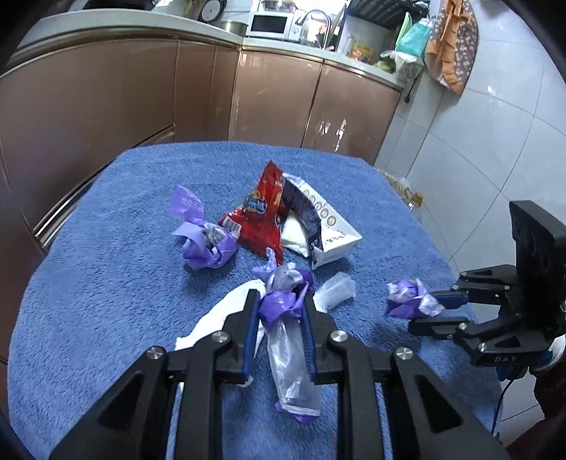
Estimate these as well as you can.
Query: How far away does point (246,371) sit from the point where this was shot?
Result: In this image, the depth of point (246,371) is roughly 6.8cm.
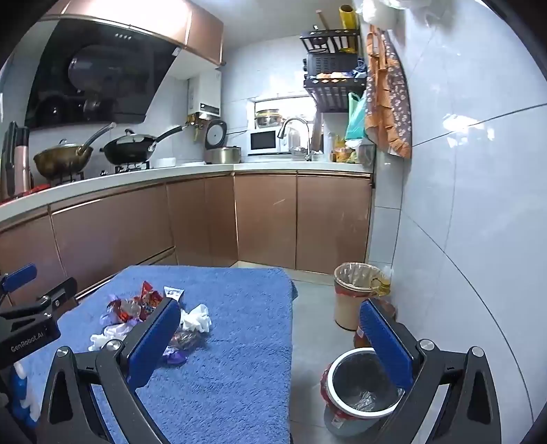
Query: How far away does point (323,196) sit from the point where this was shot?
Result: In this image, the depth of point (323,196) is roughly 124.8cm.
